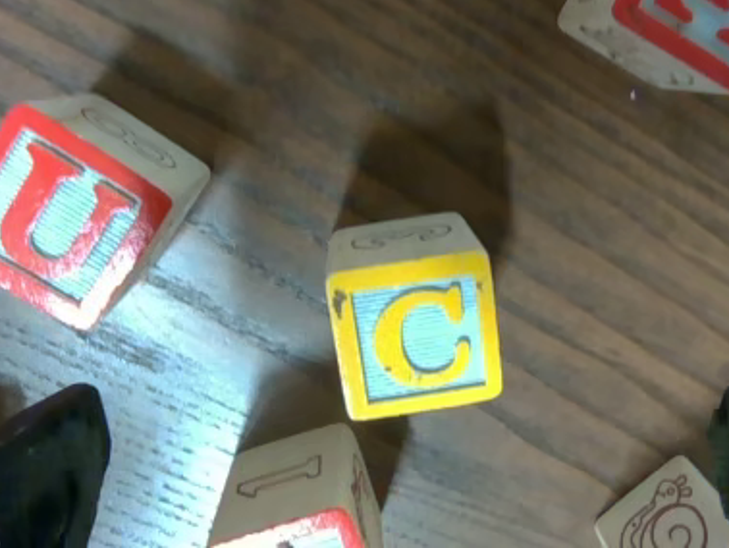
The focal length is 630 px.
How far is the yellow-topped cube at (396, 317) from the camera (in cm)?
11.1
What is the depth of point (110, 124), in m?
0.117
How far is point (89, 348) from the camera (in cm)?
14.1
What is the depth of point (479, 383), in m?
0.117
